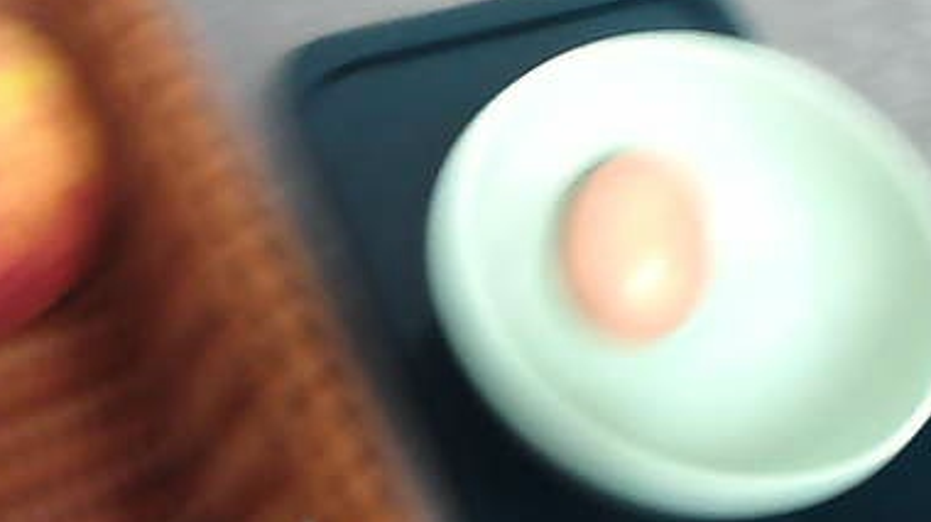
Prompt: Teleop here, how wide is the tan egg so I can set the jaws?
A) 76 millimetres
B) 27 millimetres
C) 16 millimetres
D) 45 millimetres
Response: D

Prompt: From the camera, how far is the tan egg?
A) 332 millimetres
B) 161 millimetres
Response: A

